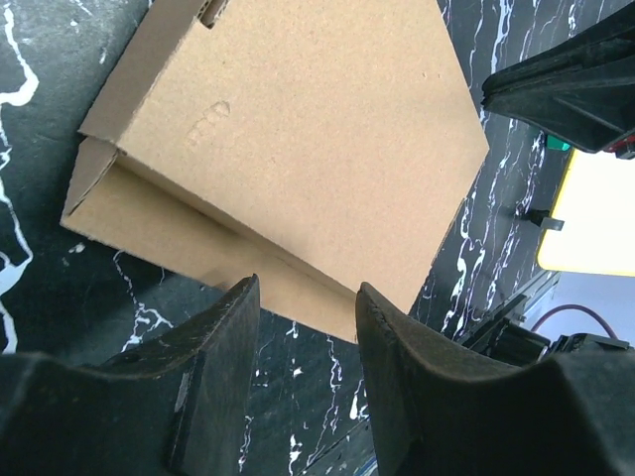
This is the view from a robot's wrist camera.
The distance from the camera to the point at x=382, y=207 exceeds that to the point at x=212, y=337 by 9.9cm.
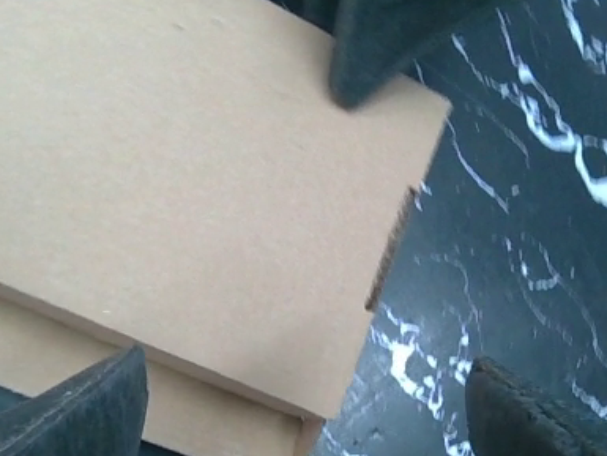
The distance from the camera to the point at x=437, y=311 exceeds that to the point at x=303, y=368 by 6.1cm.
